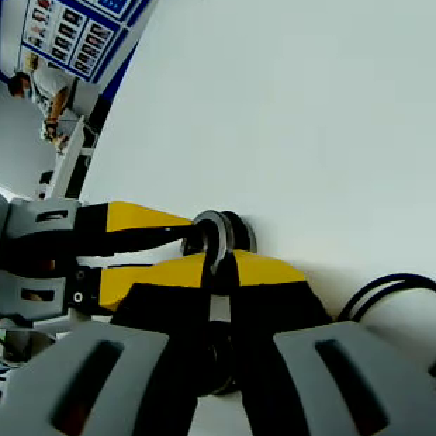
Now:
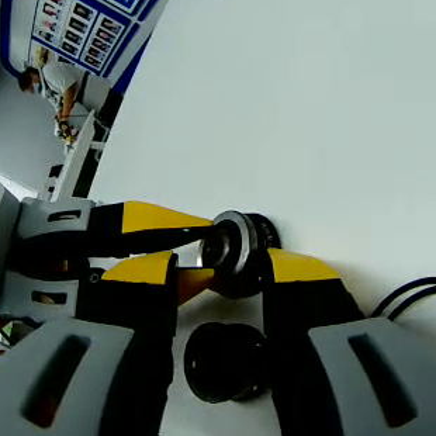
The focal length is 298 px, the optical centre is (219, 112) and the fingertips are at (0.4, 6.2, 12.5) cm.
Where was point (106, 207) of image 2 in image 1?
[91, 207]
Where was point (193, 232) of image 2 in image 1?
[174, 231]
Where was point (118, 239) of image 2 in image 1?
[104, 238]
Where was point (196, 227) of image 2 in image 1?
[177, 226]
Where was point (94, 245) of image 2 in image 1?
[81, 244]
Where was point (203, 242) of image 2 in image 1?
[185, 240]
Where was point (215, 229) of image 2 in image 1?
[195, 228]
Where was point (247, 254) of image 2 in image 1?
[224, 252]
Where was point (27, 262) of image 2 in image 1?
[16, 261]
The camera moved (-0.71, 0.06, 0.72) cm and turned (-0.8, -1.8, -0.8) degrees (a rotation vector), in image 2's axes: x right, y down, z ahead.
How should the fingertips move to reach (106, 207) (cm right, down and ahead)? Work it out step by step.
Match in image 1: (91, 207)
Lens distortion: too large to triangulate
Estimated depth ≈ 14.9 cm
Right of the camera ≈ -6.2 cm
Down from the camera ≈ 5.2 cm
From the fingertips = (right, down, depth) - fingertips = (-6.2, 5.2, 14.9) - (0.4, 6.2, 12.5) = (-6.6, -1.0, 2.4) cm
Would closing now pinch that exact spot? no
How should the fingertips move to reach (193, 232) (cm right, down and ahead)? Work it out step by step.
Match in image 1: (174, 231)
Lens distortion: too large to triangulate
Estimated depth ≈ 13.6 cm
Right of the camera ≈ -1.3 cm
Down from the camera ≈ 5.8 cm
From the fingertips = (right, down, depth) - fingertips = (-1.3, 5.8, 13.6) - (0.4, 6.2, 12.5) = (-1.7, -0.4, 1.1) cm
Would closing now pinch that exact spot? maybe
